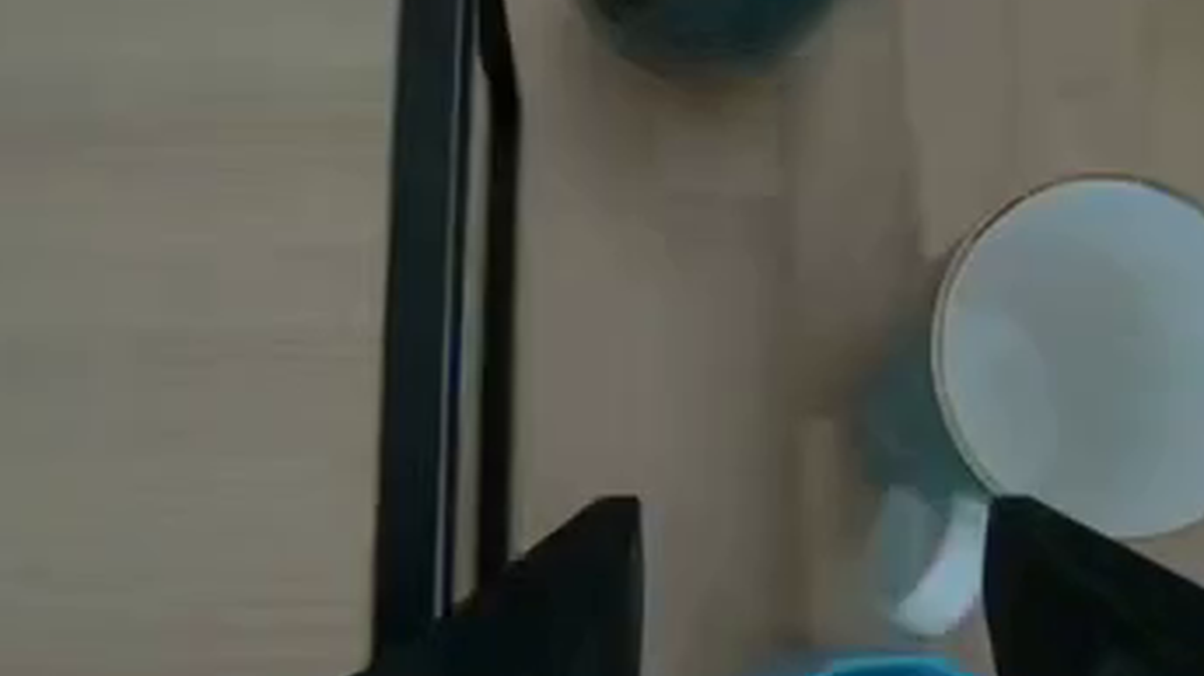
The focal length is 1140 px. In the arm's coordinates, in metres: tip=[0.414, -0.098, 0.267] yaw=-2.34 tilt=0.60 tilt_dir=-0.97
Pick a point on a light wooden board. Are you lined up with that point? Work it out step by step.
Light wooden board: at (1, 64)
Going straight down, the gripper lands at: (701, 598)
Gap right in the picture ≈ -0.139 m
Gap up in the picture ≈ 0.102 m
Picture right, in the arm's axes = (cos(yaw), sin(yaw)) = (cos(-2.34), sin(-2.34)) = (-0.696, -0.718)
Picture up, in the arm's axes = (-sin(yaw), cos(yaw)) = (0.718, -0.696)
Move = gap right × picture right + gap up × picture up = -0.139 × (-0.696, -0.718) + 0.102 × (0.718, -0.696) = (0.170, 0.029) m
New position = tip + move = (0.414, -0.098) + (0.170, 0.029) = (0.584, -0.069) m
Distance to move = √(0.170² + 0.029²) = 0.172 m
Lined up (within 0.02 m)? 0.172 ≥ 0.02, so no
